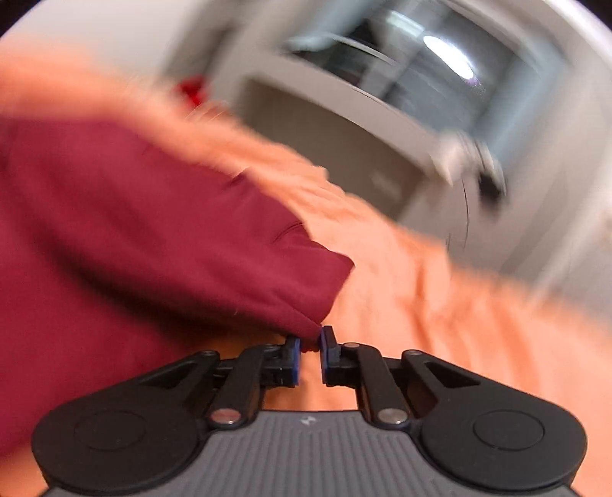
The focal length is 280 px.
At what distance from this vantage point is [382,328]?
21.2 cm

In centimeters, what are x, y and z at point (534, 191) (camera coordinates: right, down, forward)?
(134.7, -44.8, 125.0)

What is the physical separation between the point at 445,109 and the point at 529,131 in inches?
30.68

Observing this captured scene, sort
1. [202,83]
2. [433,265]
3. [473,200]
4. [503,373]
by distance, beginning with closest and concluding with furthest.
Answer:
[503,373] < [433,265] < [202,83] < [473,200]

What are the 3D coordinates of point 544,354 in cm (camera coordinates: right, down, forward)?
(28.3, 10.7, 24.0)

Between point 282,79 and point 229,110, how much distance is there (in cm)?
45.4

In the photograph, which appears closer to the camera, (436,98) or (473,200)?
(473,200)

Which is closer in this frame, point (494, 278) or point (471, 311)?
point (471, 311)

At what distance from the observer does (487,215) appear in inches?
54.83

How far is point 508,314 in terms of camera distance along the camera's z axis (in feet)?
1.091

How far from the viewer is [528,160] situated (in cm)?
128.4

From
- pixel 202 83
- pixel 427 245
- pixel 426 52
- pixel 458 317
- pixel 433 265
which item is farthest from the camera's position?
pixel 426 52

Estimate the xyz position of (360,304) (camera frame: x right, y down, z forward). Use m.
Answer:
(0.041, 0.032, 0.228)

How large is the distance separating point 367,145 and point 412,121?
24.68 inches

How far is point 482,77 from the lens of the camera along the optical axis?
1.730 m

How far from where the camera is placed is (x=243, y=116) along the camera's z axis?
1.895 meters

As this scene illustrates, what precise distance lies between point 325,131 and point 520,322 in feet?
6.788

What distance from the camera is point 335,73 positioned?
202.9 cm

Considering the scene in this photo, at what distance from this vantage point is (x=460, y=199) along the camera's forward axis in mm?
1414

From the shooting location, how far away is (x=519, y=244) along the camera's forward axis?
1.375m

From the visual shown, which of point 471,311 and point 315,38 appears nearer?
point 471,311

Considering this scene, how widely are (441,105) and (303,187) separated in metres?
2.285

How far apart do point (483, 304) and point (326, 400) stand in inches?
13.44
